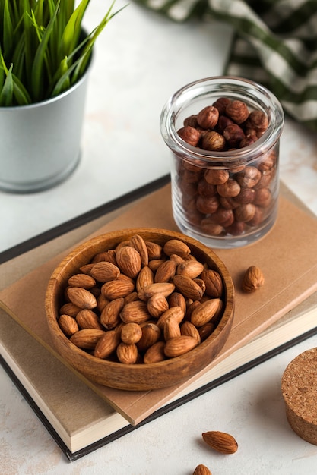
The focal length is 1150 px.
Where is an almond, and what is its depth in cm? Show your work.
Location: (156, 290)
Endpoints: (138, 294), (174, 285)
Apparent size = sqrt((174 - 138)**2 + (294 - 285)**2) = 37 px
True size ~ 2.4 cm
Distance from the camera = focal length * true size / apparent size = 1150 * 2.4 / 37 = 74.6 cm
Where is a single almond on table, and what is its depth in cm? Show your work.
Location: (220, 441)
Endpoints: (201, 434), (237, 448)
Apparent size = sqrt((237 - 201)**2 + (448 - 434)**2) = 39 px
True size ~ 2.5 cm
Distance from the camera = focal length * true size / apparent size = 1150 * 2.5 / 39 = 73.7 cm
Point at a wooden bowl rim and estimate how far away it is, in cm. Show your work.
Location: (122, 235)
Endpoints: (45, 299), (233, 293)
Apparent size = sqrt((233 - 45)**2 + (299 - 293)**2) = 188 px
True size ~ 12.5 cm
Distance from the camera = focal length * true size / apparent size = 1150 * 12.5 / 188 = 76.5 cm
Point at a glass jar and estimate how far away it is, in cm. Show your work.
Location: (226, 170)
Endpoints: (220, 77), (227, 247)
Apparent size = sqrt((227 - 220)**2 + (247 - 77)**2) = 170 px
True size ~ 11.9 cm
Distance from the camera = focal length * true size / apparent size = 1150 * 11.9 / 170 = 80.5 cm
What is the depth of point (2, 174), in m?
0.900
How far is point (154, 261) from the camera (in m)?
0.783
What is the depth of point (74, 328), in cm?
74.2
